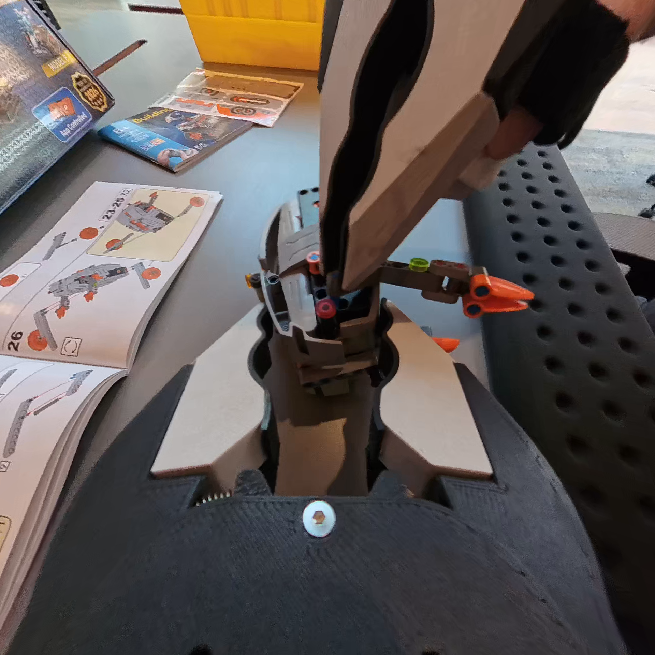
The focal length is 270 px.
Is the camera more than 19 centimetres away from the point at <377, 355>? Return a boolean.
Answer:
false
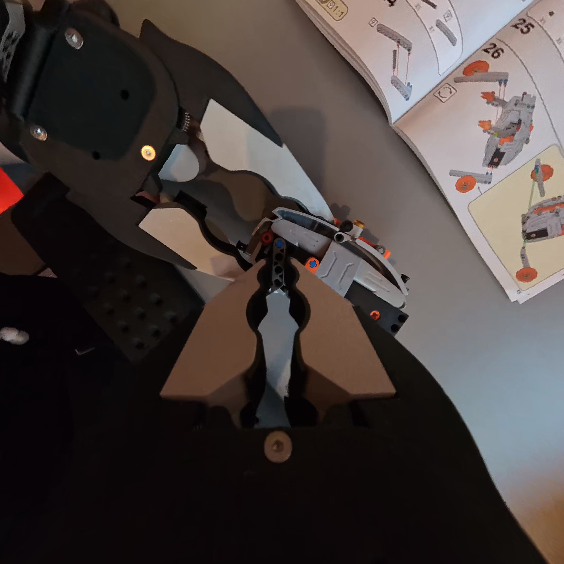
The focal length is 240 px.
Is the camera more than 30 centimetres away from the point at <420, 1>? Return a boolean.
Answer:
false
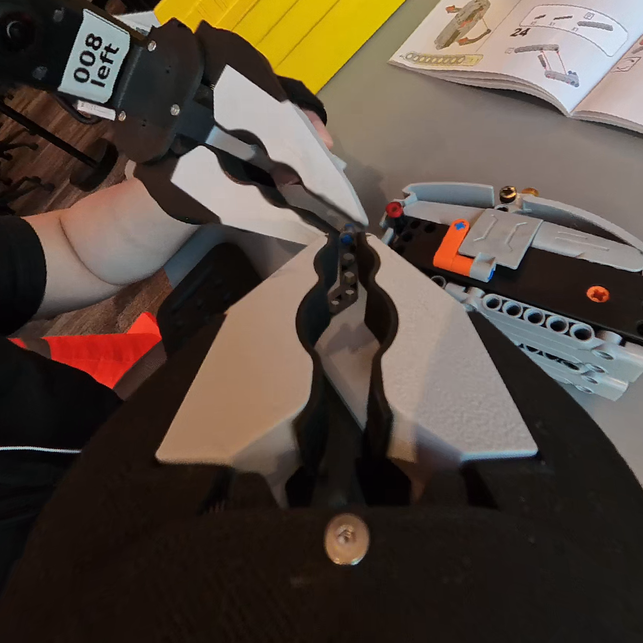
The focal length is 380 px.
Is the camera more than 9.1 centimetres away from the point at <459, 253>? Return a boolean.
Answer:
true
